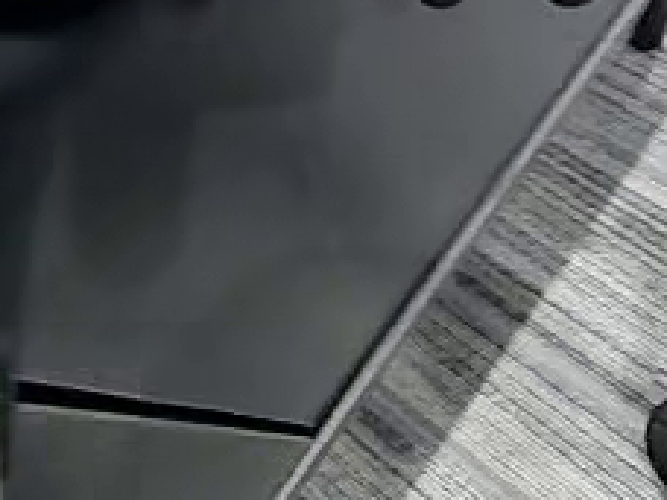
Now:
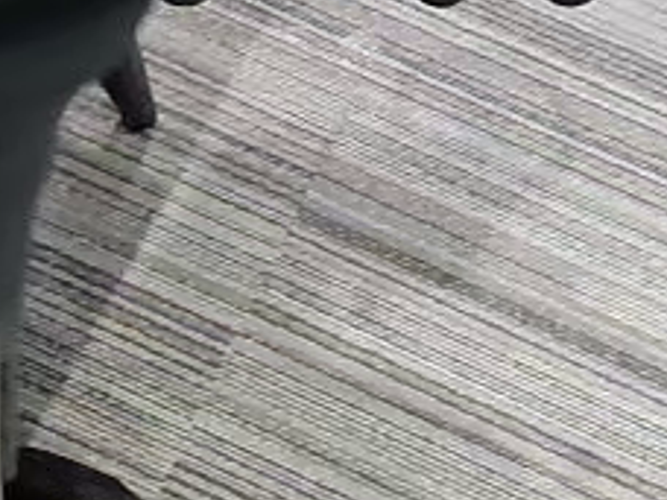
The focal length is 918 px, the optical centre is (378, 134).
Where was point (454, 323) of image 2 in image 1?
out of view
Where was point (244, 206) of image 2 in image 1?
out of view
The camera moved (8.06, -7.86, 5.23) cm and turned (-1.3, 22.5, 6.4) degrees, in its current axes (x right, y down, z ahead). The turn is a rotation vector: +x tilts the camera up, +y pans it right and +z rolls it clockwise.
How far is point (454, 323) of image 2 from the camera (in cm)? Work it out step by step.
In image 1: out of view, so can't triangulate
Depth ≈ 60.0 cm
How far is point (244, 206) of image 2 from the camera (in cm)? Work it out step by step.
In image 1: out of view, so can't triangulate
Depth ≈ 61.8 cm
